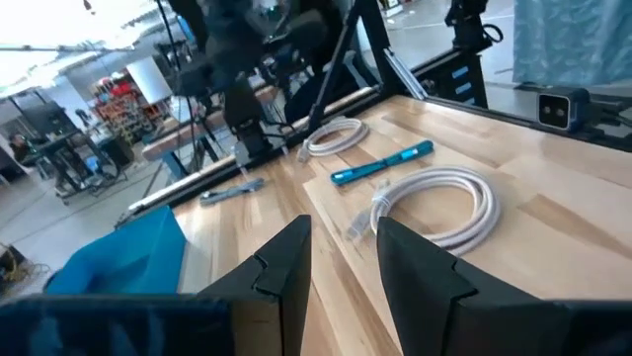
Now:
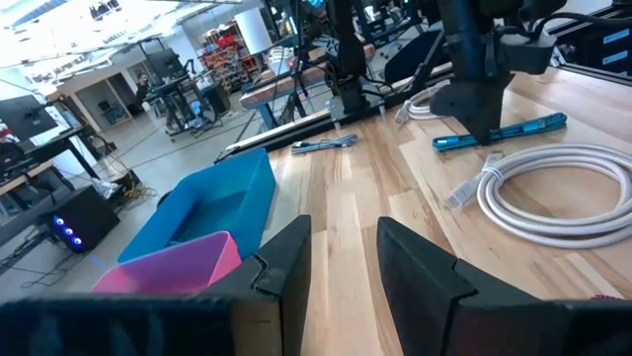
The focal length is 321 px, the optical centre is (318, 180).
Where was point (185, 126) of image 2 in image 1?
[81, 185]
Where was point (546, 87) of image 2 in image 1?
[416, 118]
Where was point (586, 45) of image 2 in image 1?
[441, 80]
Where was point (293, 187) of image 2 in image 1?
[204, 241]
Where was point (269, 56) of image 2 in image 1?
[170, 104]
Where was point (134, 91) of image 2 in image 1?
[10, 153]
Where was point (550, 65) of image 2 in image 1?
[417, 99]
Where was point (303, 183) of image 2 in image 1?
[214, 235]
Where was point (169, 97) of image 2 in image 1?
[56, 155]
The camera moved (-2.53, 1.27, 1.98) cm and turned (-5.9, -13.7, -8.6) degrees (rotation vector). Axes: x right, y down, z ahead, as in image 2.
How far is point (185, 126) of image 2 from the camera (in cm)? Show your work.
Same point in image 1: (81, 185)
Lens distortion: small
Without the rotation = (81, 185) rotated by (5.9, 13.7, 8.6) degrees = (186, 127)
Shift in x = 186 − 185 = 1 px, too small to triangulate
Depth by eye ≈ 520.2 cm
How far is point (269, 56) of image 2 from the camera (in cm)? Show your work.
Same point in image 1: (170, 104)
Lens distortion: small
Without the rotation = (170, 104) rotated by (5.9, 13.7, 8.6) degrees = (266, 60)
Shift in y = 60 − 56 = 4 px, too small to triangulate
Depth by eye ≈ 204.5 cm
